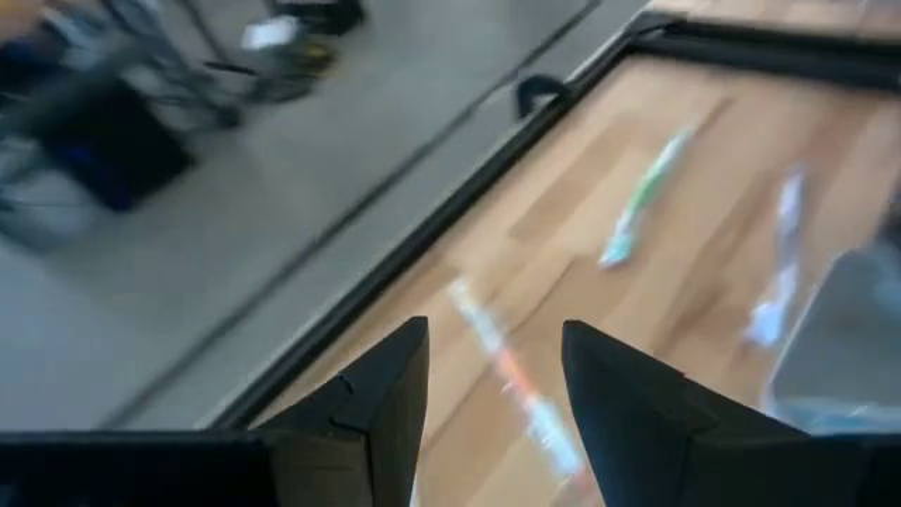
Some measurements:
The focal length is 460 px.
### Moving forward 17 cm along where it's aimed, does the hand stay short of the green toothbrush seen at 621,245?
Yes.

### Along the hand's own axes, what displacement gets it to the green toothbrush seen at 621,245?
Right by 0.134 m, then down by 0.070 m, then forward by 0.281 m.

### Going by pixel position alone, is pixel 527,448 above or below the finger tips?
Below.

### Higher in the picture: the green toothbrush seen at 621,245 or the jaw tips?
The green toothbrush seen at 621,245.

